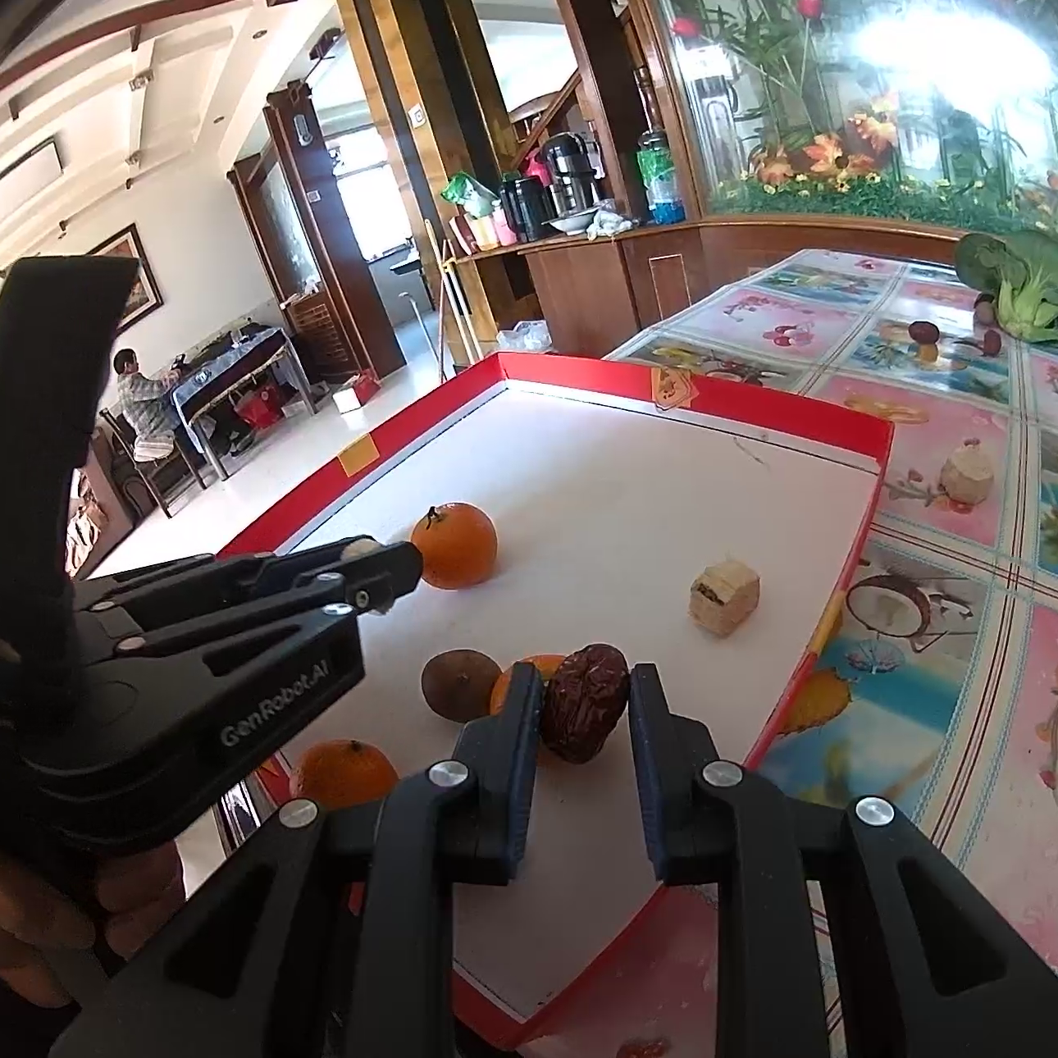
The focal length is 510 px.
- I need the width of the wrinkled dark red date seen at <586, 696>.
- 1.9 centimeters
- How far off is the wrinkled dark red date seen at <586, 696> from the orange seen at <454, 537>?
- 9.0 centimeters
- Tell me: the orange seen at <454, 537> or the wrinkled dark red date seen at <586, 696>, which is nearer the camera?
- The wrinkled dark red date
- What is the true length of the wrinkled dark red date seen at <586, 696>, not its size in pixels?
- 3.0 centimeters
